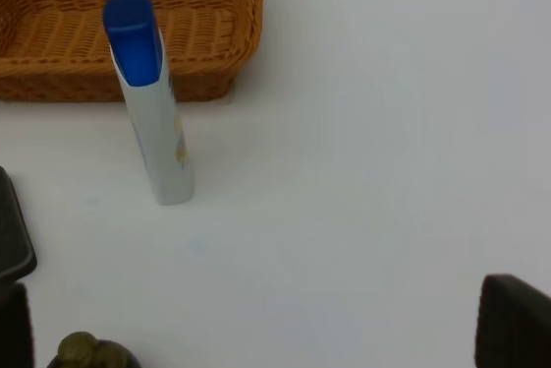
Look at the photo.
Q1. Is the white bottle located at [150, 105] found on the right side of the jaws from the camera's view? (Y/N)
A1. N.

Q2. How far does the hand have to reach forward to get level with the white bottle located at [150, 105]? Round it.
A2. Roughly 0.27 metres.

